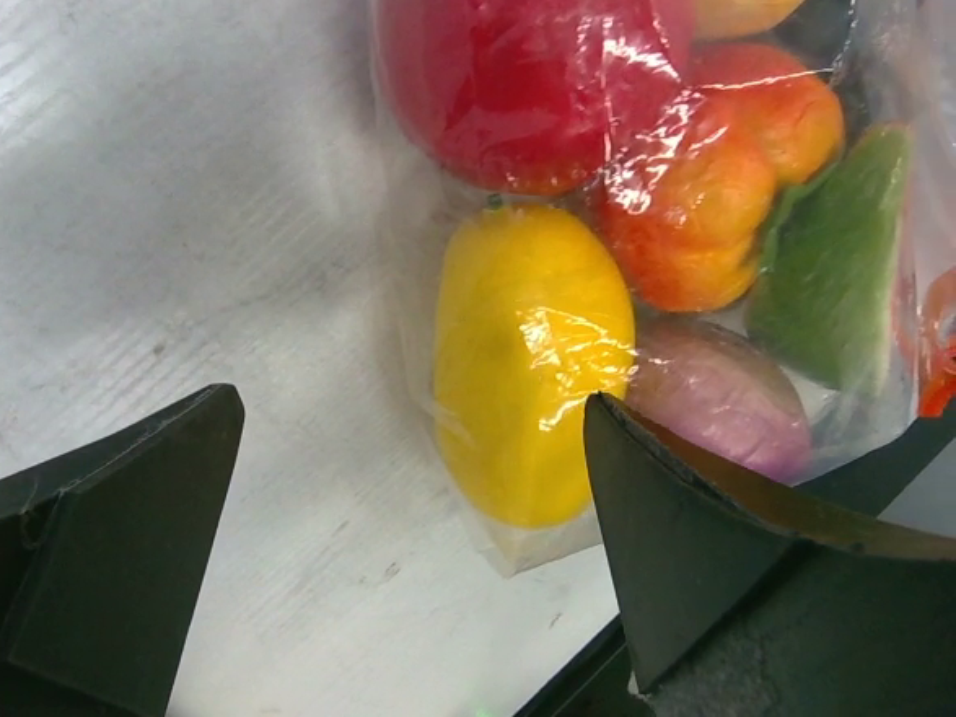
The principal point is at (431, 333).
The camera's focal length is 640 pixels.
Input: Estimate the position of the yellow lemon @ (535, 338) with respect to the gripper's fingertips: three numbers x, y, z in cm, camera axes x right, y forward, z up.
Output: [3.2, 1.8, 1.6]
